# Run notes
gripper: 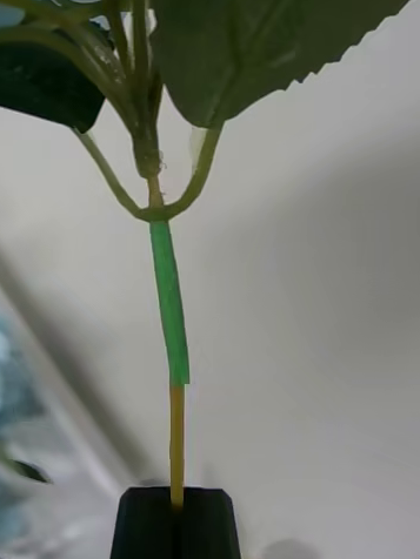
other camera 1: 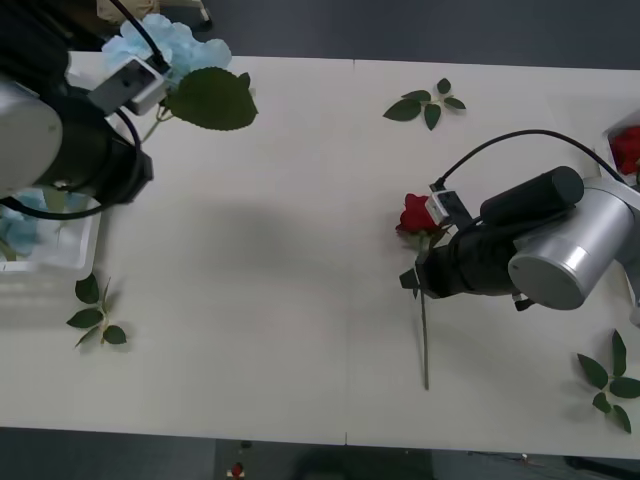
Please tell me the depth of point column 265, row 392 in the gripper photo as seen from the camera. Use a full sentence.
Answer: From where the picture was taken, point column 265, row 392 in the gripper photo is about 13.8 in away.
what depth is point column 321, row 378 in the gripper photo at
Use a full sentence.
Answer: The distance from the camera to point column 321, row 378 in the gripper photo is 13.5 in.
